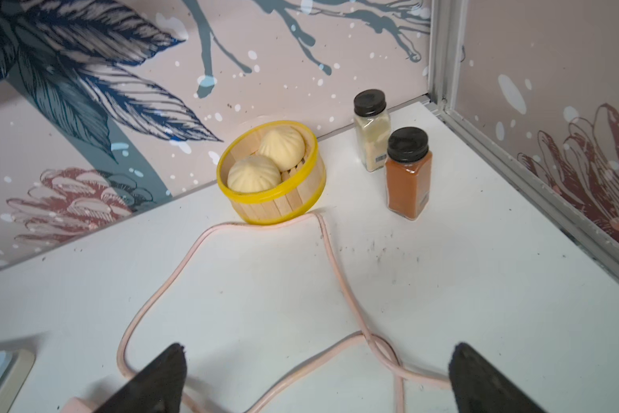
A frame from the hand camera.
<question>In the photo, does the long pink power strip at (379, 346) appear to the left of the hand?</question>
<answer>no</answer>
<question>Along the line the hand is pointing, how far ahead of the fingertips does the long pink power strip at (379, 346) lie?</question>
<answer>4.7 inches ahead.</answer>
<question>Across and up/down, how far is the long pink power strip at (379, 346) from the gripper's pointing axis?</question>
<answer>Shift 2.5 inches to the right and 6.0 inches down.</answer>
